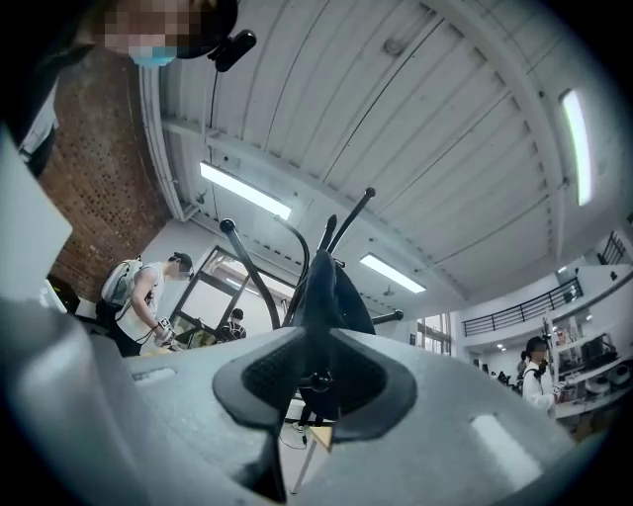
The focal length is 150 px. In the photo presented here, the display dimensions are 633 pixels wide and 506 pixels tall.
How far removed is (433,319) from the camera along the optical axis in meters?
4.328

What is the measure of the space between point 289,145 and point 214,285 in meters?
2.783

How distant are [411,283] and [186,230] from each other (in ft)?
13.907

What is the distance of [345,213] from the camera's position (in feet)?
5.050

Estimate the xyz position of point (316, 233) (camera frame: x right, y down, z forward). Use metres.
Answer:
(-0.010, -0.343, 2.218)

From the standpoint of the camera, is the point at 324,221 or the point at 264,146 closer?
the point at 264,146

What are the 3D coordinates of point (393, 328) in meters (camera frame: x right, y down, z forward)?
(2.028, 1.936, 3.552)

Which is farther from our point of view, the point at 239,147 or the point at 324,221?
the point at 324,221

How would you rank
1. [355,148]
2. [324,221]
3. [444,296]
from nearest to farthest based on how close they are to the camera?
[355,148], [324,221], [444,296]

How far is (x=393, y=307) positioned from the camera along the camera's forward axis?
355.8 centimetres

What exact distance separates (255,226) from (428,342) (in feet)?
19.891

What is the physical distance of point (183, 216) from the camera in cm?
224.6

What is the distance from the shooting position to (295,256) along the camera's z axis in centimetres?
290.2

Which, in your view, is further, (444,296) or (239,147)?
(444,296)

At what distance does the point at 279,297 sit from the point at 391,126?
325.5 centimetres

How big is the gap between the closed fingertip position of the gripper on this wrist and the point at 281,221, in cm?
35.9

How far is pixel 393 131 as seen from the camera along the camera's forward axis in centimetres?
93.8

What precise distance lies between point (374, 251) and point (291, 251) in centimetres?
149.4

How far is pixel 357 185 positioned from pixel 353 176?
104 mm

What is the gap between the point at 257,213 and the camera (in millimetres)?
2246

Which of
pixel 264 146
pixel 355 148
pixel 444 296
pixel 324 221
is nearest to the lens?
pixel 355 148

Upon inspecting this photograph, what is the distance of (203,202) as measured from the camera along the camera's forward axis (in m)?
1.748

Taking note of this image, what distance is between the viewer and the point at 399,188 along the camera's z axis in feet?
4.303

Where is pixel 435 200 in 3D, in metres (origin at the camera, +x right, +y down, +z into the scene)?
(1.212, -0.582, 1.251)

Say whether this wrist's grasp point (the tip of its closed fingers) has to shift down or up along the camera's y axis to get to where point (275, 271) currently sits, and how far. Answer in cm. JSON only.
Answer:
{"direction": "down", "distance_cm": 25.2}

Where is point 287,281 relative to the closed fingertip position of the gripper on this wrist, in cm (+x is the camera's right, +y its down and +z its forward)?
(-62.8, 46.2, 296.9)

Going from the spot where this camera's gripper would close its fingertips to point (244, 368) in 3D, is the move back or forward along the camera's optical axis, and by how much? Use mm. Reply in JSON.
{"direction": "back", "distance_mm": 48}
